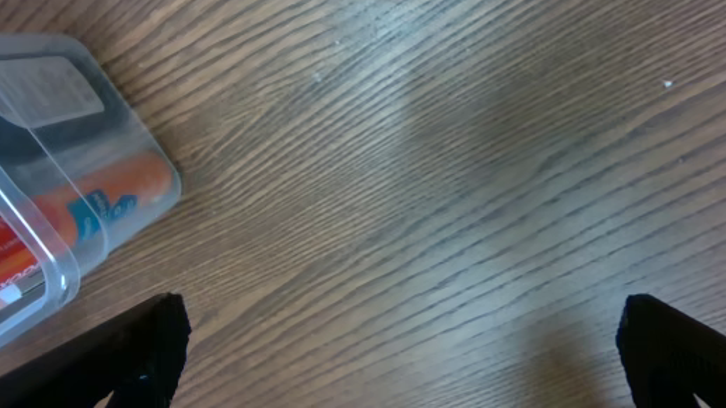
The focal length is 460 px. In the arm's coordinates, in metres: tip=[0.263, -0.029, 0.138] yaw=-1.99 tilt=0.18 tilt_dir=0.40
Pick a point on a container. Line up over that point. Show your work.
Container: at (66, 178)
Spot straight below the gripper: (435, 134)
Error right in the image ≈ -0.152 m
Error up in the image ≈ -0.007 m
Image right, in the arm's axes = (cos(yaw), sin(yaw)) = (cos(-1.99), sin(-1.99)) = (-0.407, -0.913)
Image up, in the arm's axes = (-sin(yaw), cos(yaw)) = (0.913, -0.407)
Move = error right · image right + error up · image up = -0.152 · (-0.407, -0.913) + (-0.007) · (0.913, -0.407) = (0.055, 0.142) m
New position = tip + move = (0.263, -0.029) + (0.055, 0.142) = (0.318, 0.113) m
Distance to move = √(0.055² + 0.142²) = 0.152 m
Lined up before moving (within 0.02 m)? 0.152 ≥ 0.02, so no
